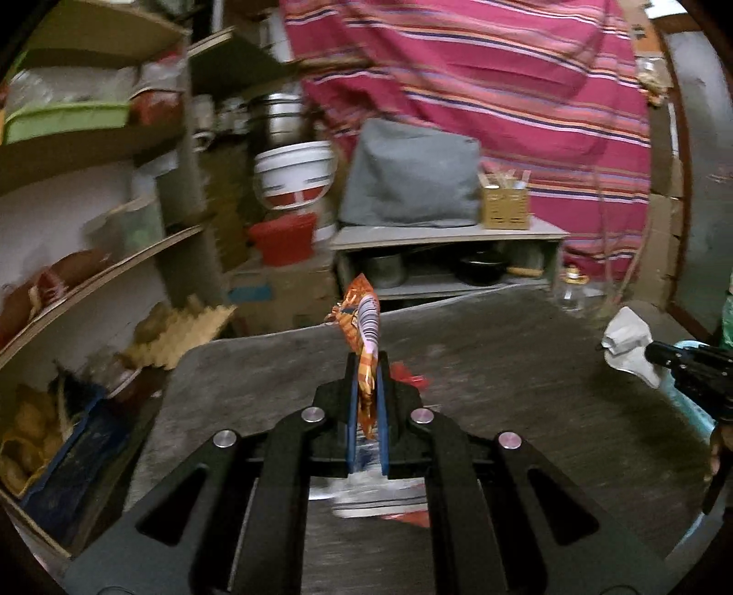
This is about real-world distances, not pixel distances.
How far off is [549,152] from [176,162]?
4.745ft

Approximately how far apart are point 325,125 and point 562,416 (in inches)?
49.71

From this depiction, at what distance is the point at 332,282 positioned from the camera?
0.76 meters

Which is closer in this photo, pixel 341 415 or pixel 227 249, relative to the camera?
pixel 341 415

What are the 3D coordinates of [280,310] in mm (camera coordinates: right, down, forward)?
(-257, 55, 812)

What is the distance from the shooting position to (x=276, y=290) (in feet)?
2.60

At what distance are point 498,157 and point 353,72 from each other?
2.343 ft

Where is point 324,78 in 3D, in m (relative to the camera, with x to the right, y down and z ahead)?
(-0.186, -0.929, 0.968)

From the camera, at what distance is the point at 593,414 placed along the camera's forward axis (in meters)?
0.24

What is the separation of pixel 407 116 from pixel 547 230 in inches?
27.26

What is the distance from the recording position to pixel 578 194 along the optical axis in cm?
103.9

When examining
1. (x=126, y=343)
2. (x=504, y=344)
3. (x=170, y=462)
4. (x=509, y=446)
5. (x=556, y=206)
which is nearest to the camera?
(x=509, y=446)

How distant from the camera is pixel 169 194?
2.144 ft

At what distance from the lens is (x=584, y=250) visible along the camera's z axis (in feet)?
3.74

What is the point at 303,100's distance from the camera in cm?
86.3

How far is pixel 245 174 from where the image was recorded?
989 mm

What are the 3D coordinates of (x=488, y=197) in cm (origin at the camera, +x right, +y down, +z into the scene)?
(37.6, -29.4, 78.6)

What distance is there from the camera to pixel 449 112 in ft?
3.15

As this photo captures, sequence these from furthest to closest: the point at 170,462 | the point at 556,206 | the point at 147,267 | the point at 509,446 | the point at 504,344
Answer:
the point at 556,206, the point at 147,267, the point at 504,344, the point at 170,462, the point at 509,446

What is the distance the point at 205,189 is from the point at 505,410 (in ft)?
3.09

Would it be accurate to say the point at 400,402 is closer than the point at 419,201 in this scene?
Yes

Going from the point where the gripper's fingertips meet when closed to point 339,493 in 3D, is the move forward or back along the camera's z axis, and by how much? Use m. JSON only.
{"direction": "forward", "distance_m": 0.064}

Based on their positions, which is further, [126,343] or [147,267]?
[147,267]

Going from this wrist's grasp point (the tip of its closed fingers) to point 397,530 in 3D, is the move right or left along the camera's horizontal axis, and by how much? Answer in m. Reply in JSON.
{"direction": "right", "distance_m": 0.028}

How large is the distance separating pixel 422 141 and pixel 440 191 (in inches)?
6.88

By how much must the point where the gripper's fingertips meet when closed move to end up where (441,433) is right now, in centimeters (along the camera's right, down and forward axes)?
(2.1, 0.5, -6.1)

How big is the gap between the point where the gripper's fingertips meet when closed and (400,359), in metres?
0.29
